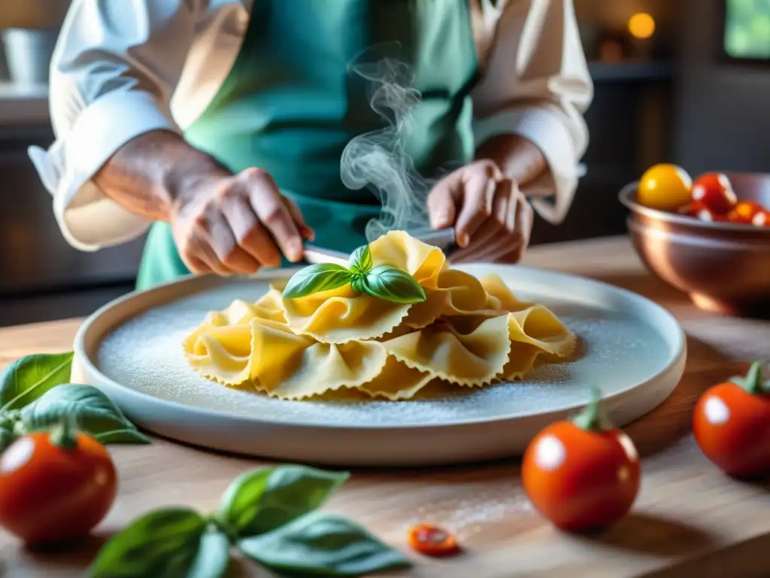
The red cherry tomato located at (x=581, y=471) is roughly 49 mm across.
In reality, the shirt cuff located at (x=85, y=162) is 110 mm wide.
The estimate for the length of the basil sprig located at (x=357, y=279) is 67 mm.
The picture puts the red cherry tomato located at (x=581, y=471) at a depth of 589 mm.
